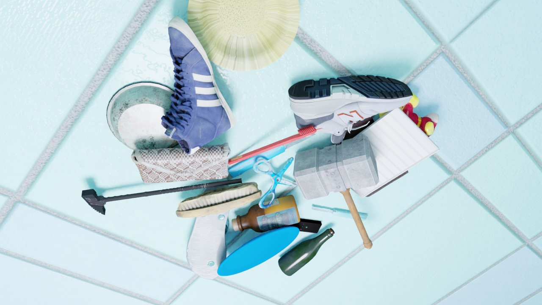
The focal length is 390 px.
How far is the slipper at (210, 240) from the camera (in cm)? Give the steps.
Opposite edges: (209, 214), (204, 278)
Actual span parallel to the image plane ≈ 15.4 cm
Apparent span = √((209 − 204)² + (278 − 214)²) = 64 px
Depth = focal length × actual span / apparent span = 390 × 15.4 / 64 = 93.8 cm
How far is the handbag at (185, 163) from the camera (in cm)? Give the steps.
Opposite edges: (131, 159), (230, 152)
Actual span parallel to the image plane ≈ 19.8 cm
Apparent span = √((230 − 131)² + (159 − 152)²) = 99 px
Depth = focal length × actual span / apparent span = 390 × 19.8 / 99 = 78.0 cm
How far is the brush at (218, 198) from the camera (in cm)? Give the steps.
Opposite edges: (176, 210), (261, 191)
Actual span parallel to the image plane ≈ 18.8 cm
Apparent span = √((261 − 176)² + (210 − 191)²) = 87 px
Depth = focal length × actual span / apparent span = 390 × 18.8 / 87 = 84.3 cm
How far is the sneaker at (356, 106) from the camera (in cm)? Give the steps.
Opposite edges: (290, 104), (412, 94)
Actual span parallel to the image plane ≈ 24.7 cm
Apparent span = √((412 − 290)² + (104 − 94)²) = 122 px
Depth = focal length × actual span / apparent span = 390 × 24.7 / 122 = 79.0 cm
